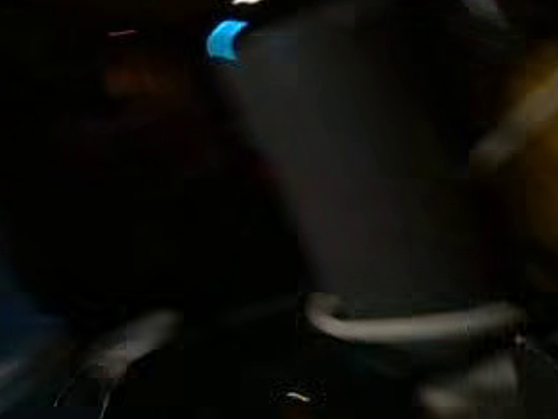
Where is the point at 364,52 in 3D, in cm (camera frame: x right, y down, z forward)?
(5.1, -9.2, 42.9)

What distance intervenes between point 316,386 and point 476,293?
0.453ft

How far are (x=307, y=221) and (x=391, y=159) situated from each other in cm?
7.0

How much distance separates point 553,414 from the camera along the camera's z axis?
89 millimetres

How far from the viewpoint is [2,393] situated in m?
0.484

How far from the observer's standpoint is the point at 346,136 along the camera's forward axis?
43.7 centimetres

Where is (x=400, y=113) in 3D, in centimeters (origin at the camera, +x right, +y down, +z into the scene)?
(7.4, -5.9, 44.1)

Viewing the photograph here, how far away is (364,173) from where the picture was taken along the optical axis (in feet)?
1.450

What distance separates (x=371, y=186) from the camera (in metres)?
0.443

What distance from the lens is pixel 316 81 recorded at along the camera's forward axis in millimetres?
431

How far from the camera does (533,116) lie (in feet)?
1.458

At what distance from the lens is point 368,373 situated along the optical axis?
0.500 m

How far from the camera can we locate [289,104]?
44.1cm

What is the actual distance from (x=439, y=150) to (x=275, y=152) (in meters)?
0.104

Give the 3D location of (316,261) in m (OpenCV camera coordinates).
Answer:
(0.026, 0.035, 0.486)

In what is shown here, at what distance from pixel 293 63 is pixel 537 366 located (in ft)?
1.151

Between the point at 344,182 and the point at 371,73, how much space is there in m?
0.067
